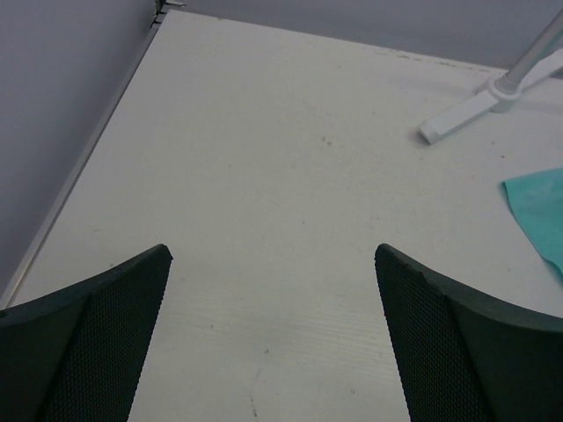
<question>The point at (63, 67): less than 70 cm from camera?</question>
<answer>yes</answer>
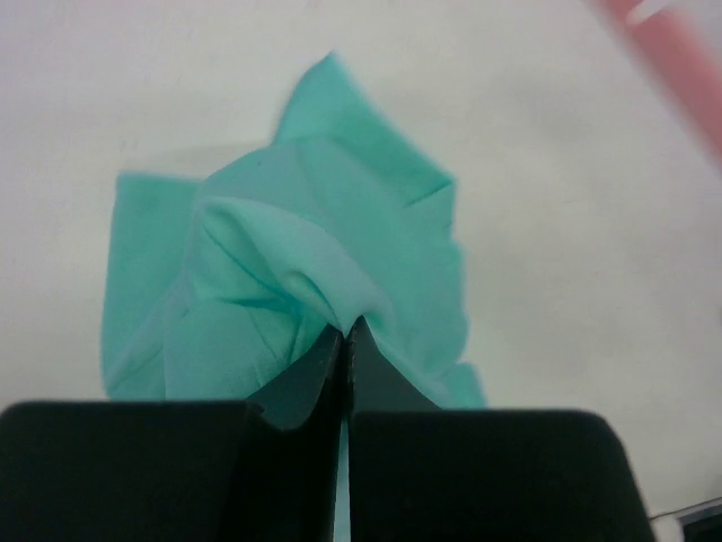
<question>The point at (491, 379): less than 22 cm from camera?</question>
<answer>no</answer>
